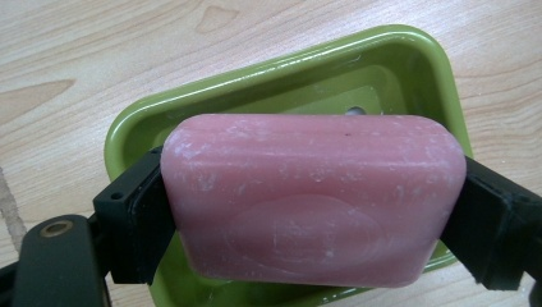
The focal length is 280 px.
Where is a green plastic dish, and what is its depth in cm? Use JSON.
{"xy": [379, 70], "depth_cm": 11.8}
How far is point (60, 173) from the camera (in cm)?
13.4
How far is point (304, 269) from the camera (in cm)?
8.1
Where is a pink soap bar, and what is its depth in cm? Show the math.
Pixel: (313, 196)
Edges: (169, 200), (455, 200)
Span in the image = 455 - 169 = 286 px
Actual span ≈ 7.6 cm
Depth = focal length · actual span / span in the image = 280 · 7.6 / 286 = 7.4 cm
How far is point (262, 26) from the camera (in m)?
0.13
